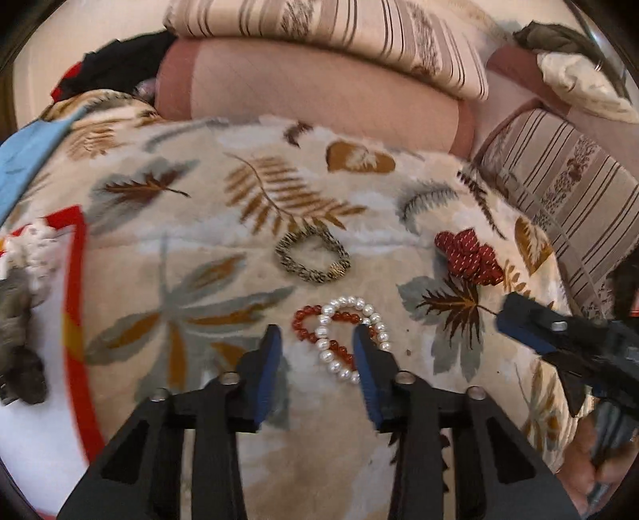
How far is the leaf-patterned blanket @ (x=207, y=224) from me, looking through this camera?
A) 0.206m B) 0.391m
A)
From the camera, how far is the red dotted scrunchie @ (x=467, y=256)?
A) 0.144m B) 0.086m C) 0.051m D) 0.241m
D)
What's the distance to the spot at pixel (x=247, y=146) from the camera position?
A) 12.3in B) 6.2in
A)
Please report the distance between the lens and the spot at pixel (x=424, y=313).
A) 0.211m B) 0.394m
A)
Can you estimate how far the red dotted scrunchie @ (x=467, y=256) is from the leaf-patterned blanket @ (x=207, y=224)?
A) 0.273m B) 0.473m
A)
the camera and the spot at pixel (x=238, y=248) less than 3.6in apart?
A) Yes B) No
B)
